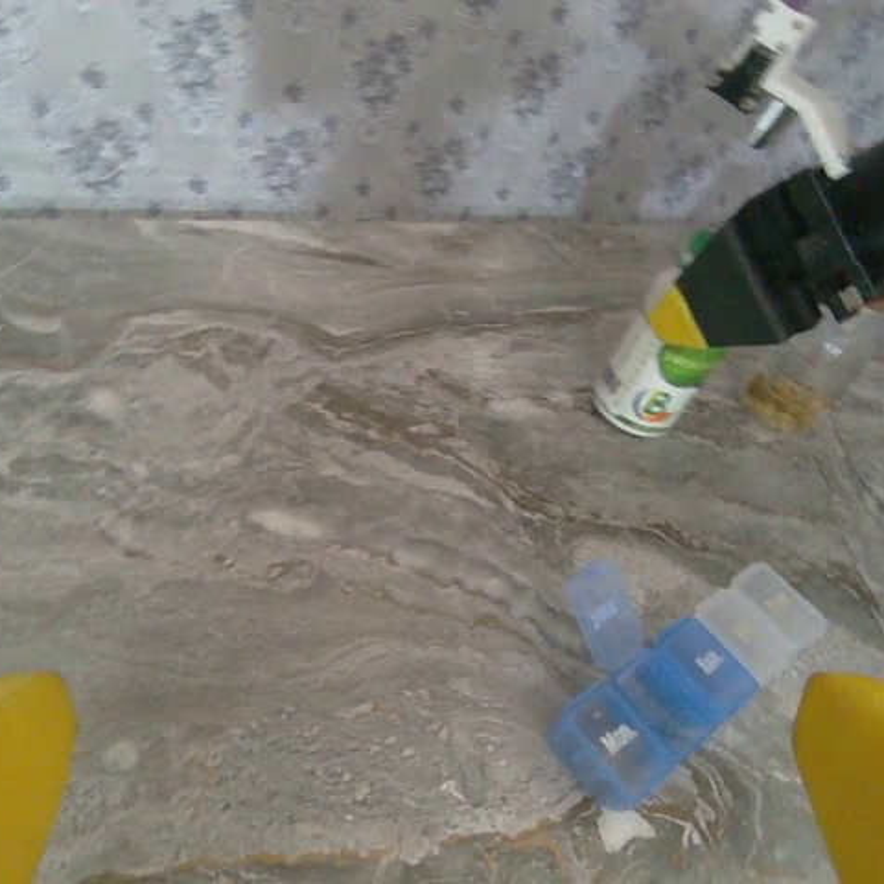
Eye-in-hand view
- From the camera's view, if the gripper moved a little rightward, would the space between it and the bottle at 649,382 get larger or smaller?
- smaller
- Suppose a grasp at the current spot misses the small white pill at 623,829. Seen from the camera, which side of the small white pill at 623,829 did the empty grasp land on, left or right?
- left
